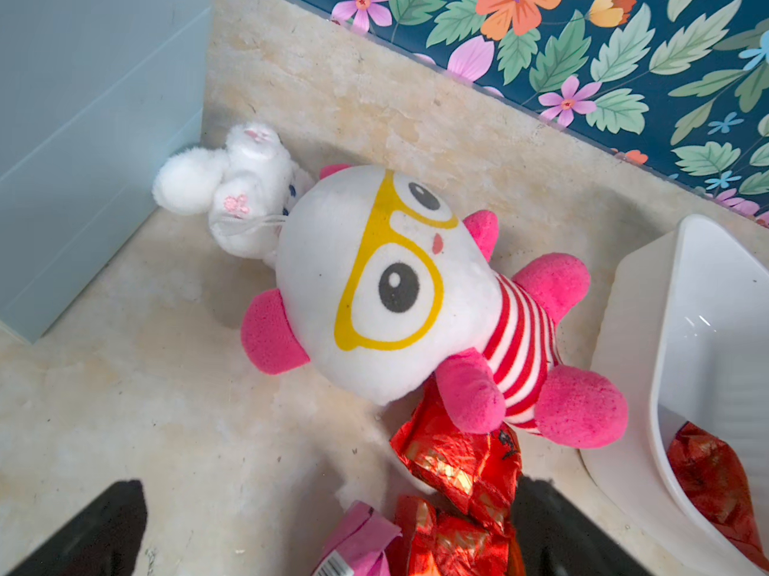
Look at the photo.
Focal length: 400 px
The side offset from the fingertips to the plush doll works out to 0.03 m right.
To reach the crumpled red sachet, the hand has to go right.
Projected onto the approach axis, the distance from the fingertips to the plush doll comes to 0.10 m.
